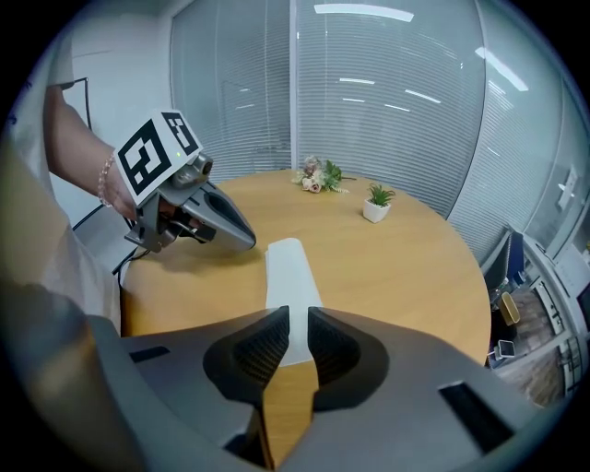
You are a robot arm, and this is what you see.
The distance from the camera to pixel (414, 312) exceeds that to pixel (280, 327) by 6.1 cm.
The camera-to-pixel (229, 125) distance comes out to 80.3 cm.
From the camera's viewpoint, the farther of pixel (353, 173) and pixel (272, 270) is pixel (353, 173).
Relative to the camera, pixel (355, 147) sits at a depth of 67.9 cm.
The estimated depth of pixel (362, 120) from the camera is 58.4 cm.
